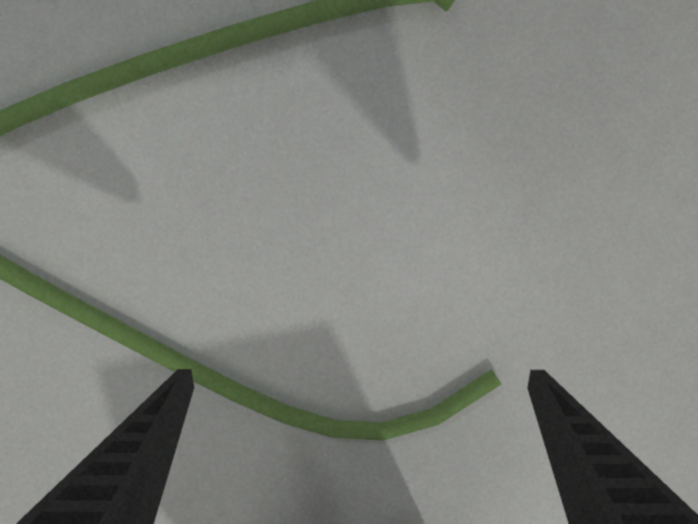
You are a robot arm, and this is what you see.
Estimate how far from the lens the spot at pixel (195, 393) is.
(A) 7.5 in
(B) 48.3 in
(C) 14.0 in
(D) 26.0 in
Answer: (A)
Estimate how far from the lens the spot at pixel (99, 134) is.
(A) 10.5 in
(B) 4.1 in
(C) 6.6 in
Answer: (C)
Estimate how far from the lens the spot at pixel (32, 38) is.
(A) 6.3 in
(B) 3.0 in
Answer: (A)
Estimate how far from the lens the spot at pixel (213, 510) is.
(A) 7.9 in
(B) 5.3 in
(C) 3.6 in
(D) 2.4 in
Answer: (A)
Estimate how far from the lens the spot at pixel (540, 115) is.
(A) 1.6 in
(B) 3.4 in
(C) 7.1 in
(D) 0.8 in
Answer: (C)
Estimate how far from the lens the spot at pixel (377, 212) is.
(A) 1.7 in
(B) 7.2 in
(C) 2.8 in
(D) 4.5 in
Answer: (B)
